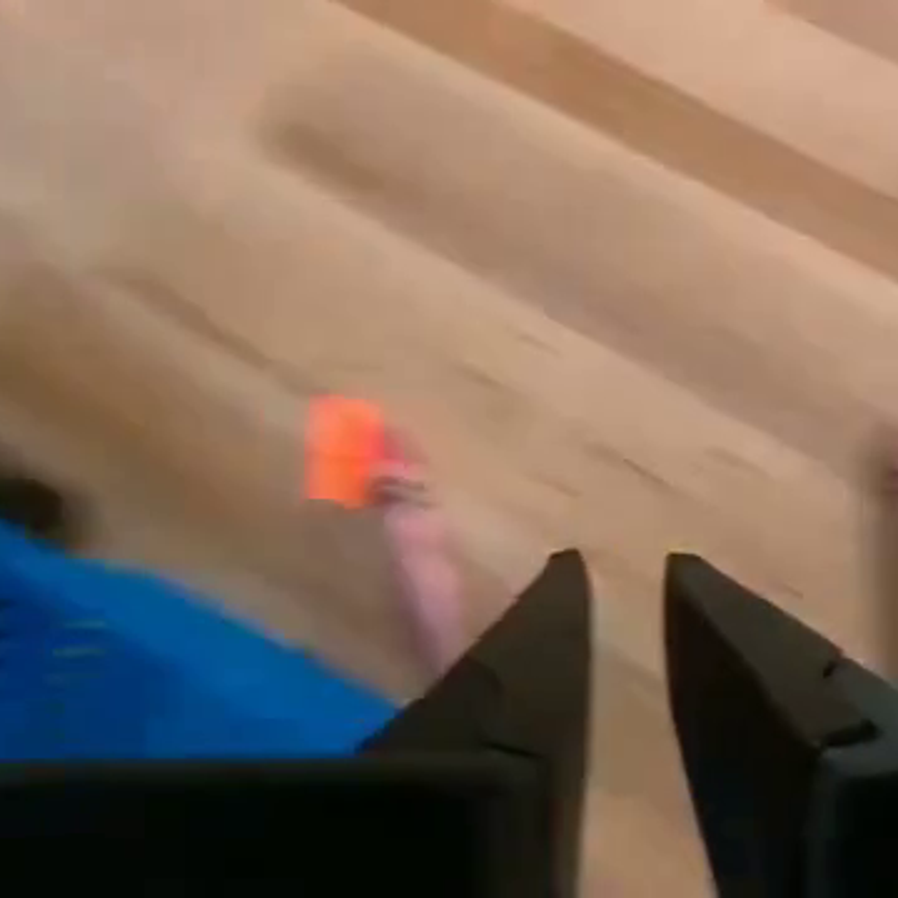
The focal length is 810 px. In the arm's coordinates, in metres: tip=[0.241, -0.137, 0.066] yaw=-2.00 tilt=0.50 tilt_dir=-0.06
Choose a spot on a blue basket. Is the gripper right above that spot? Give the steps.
Blue basket: pixel (48, 659)
Going straight down, the gripper lands at: (671, 565)
Gap right in the picture ≈ -0.136 m
Gap up in the picture ≈ -0.020 m
Picture right, in the arm's axes = (cos(yaw), sin(yaw)) = (cos(-2.00), sin(-2.00)) = (-0.416, -0.909)
Picture up, in the arm's axes = (-sin(yaw), cos(yaw)) = (0.909, -0.416)
Move = gap right · picture right + gap up · picture up = -0.136 · (-0.416, -0.909) + (-0.020) · (0.909, -0.416) = (0.038, 0.132) m
Target = tip + move = (0.241, -0.137) + (0.038, 0.132) = (0.279, -0.005) m
Distance to move = √(0.038² + 0.132²) = 0.137 m
Lined up (within 0.02 m)? 0.137 ≥ 0.02, so no
